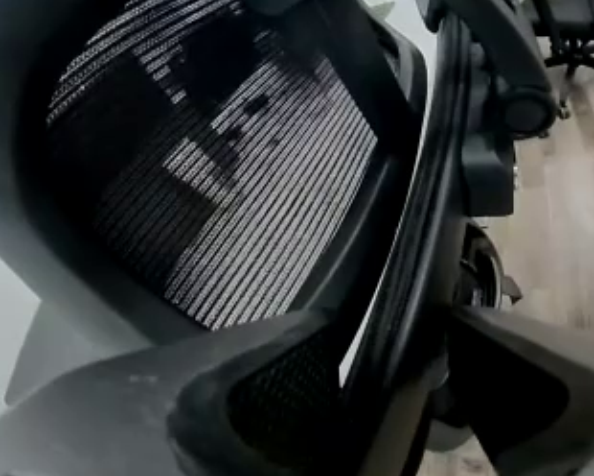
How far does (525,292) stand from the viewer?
2.782 feet

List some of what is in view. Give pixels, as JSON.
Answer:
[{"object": "curved frame bar", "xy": [428, 171]}]

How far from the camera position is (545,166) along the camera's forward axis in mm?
929

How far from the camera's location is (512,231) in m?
0.956

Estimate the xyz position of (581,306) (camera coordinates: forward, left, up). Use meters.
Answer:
(0.686, -0.909, -0.302)

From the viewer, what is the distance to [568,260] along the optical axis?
762 mm

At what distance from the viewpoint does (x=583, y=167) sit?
793 mm

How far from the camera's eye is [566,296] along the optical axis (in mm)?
735

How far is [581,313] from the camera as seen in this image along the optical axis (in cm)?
67.9

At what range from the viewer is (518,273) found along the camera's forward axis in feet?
2.915
